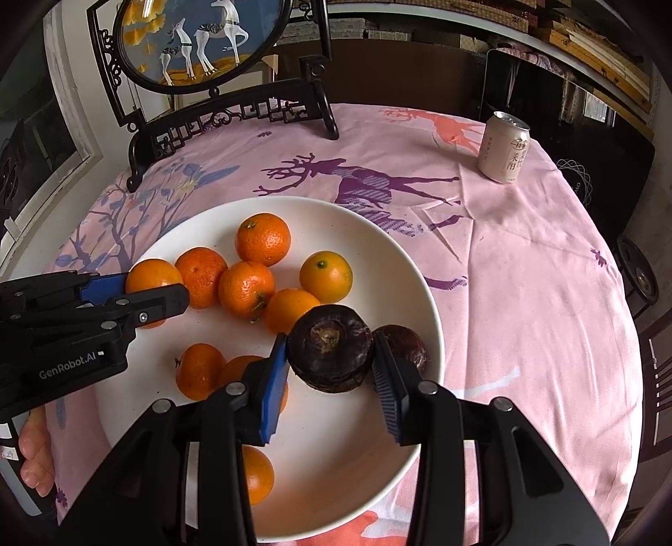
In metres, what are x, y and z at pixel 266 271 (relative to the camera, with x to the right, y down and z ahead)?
(-0.044, -0.002, 0.169)

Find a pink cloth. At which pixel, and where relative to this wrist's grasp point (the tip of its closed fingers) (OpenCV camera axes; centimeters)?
(525, 261), offset (18.4, -4.9, 6.8)

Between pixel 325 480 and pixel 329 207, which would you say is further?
pixel 329 207

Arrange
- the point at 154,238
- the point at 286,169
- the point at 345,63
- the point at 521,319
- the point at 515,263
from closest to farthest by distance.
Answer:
the point at 521,319
the point at 515,263
the point at 154,238
the point at 286,169
the point at 345,63

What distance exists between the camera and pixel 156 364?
16.0cm

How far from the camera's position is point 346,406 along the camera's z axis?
0.144 meters

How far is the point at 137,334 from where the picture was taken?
0.559 ft

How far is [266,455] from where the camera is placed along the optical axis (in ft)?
0.413

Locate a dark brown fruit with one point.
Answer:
(330, 347)

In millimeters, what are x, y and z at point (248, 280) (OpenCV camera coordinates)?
(-53, 4, 159)

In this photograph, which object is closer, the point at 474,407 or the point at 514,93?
the point at 474,407

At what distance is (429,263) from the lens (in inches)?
8.06

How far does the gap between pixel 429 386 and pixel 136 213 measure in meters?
0.417

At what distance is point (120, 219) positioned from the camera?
302 millimetres

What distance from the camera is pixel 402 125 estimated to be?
389 millimetres

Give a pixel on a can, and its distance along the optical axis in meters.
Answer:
(504,147), 0.242 meters

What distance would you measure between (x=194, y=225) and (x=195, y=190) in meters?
0.126

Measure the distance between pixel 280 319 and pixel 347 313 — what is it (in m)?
0.050

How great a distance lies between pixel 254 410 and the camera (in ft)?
0.230

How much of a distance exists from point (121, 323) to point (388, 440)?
0.144 m
